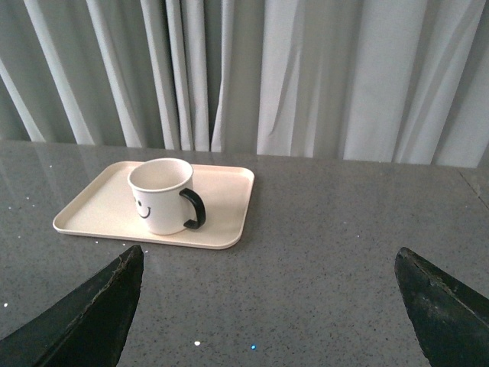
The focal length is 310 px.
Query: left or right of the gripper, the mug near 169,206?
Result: left
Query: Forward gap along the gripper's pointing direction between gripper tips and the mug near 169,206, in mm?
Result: 274
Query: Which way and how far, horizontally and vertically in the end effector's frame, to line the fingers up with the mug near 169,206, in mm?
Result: left 113; down 163
